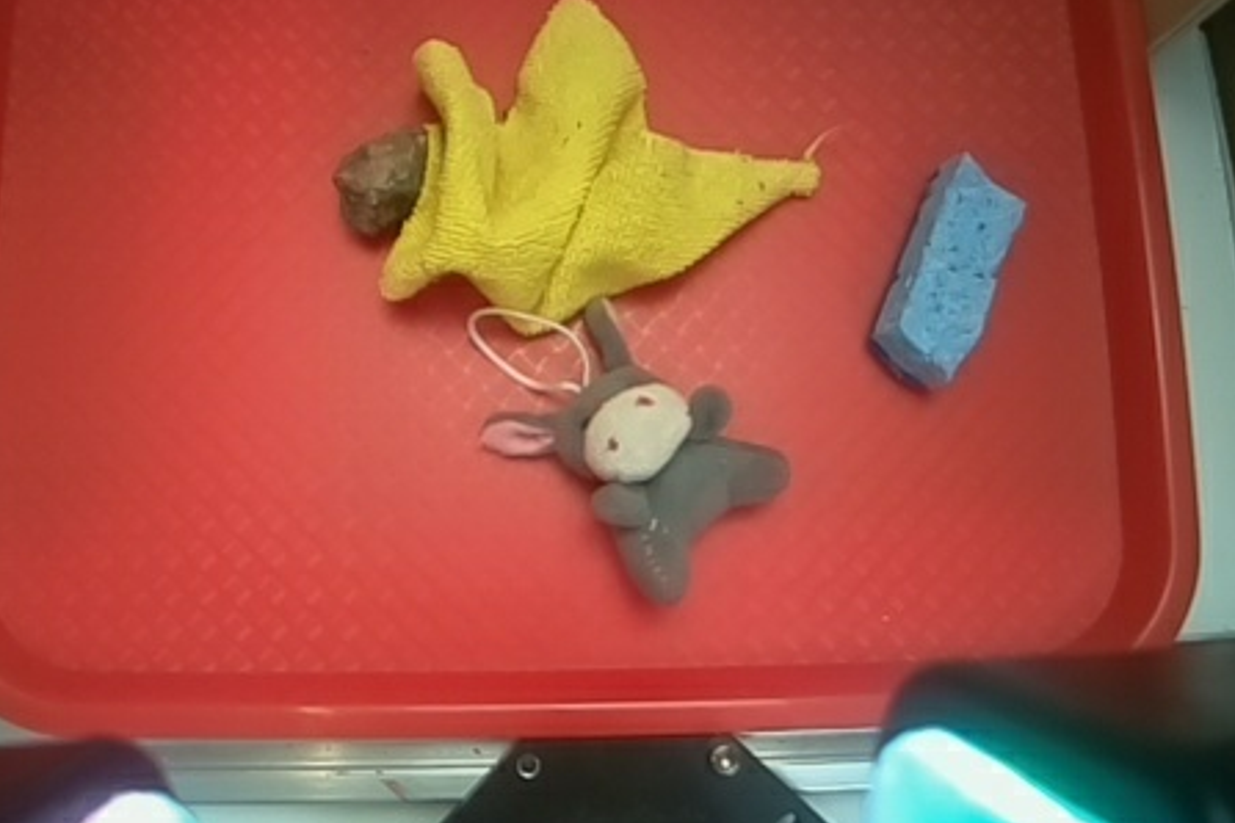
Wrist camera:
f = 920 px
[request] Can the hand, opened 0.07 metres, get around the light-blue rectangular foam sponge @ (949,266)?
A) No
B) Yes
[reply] B)
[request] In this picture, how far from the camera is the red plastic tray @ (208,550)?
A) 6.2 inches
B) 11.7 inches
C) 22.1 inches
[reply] B)
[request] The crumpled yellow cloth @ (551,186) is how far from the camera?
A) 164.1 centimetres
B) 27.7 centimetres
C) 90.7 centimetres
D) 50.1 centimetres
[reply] B)
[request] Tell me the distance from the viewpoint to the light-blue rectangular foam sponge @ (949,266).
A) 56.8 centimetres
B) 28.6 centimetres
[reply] B)
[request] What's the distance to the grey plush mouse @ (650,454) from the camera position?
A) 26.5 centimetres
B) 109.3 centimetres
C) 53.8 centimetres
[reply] A)
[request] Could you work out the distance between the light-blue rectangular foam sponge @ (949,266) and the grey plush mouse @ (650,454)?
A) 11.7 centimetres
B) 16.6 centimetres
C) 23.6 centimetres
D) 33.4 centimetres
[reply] A)
